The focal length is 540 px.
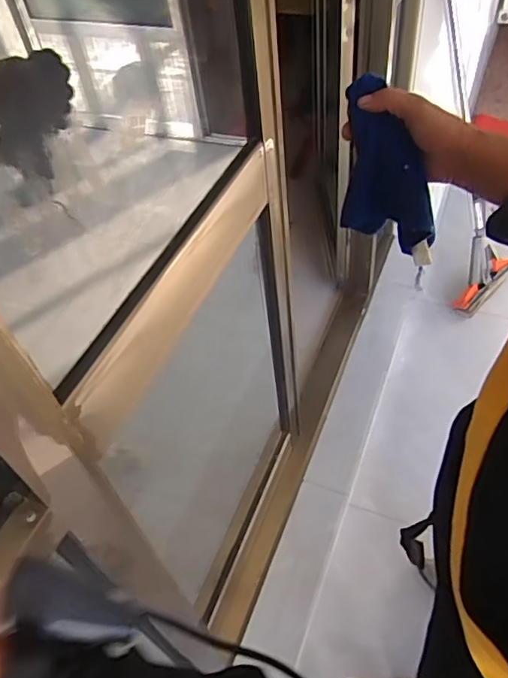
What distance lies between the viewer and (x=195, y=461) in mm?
1526

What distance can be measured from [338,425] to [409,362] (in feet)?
1.177

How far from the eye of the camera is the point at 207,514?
1.466 metres

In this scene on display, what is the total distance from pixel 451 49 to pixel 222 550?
159.3 centimetres

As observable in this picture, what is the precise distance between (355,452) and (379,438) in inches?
4.22

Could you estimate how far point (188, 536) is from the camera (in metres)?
1.426

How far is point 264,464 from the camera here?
148.8 centimetres

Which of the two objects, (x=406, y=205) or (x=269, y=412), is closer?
(x=406, y=205)

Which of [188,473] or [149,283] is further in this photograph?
[188,473]

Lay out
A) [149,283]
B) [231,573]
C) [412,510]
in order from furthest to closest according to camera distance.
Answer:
1. [412,510]
2. [231,573]
3. [149,283]

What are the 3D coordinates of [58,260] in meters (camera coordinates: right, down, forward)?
(-0.774, -0.310, 2.139)

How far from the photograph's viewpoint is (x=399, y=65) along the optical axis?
1618 mm

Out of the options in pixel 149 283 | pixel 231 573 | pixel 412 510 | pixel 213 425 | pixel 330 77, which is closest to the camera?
pixel 149 283

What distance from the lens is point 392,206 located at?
0.545 m

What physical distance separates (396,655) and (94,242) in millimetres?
1829

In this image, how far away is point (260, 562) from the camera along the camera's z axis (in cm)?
131.6

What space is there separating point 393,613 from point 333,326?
2.827 ft

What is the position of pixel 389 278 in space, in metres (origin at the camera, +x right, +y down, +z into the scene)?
(0.474, -0.211, 1.880)

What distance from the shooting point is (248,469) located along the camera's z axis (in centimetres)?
153.2

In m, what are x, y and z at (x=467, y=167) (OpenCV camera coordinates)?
(0.199, -0.159, 0.501)

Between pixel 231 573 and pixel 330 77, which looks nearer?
pixel 231 573

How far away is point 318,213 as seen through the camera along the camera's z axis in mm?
2686

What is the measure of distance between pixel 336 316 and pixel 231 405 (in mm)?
488
